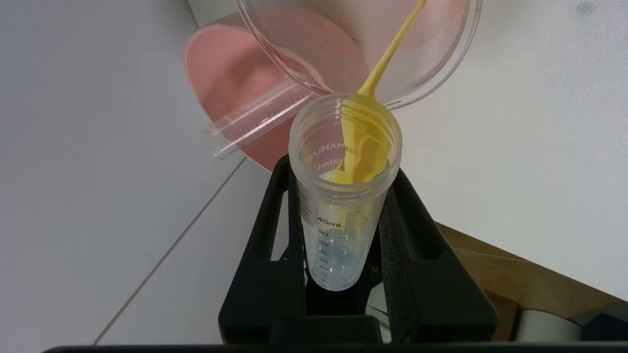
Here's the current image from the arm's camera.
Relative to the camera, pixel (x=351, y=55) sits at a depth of 19.9 centimeters.
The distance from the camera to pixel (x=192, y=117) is 34.3 centimeters.
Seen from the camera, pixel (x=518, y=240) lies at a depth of 30.8 centimeters.
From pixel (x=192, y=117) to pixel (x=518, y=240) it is 35.8 centimeters.
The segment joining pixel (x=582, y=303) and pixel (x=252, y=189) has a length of 210.0 centimeters.
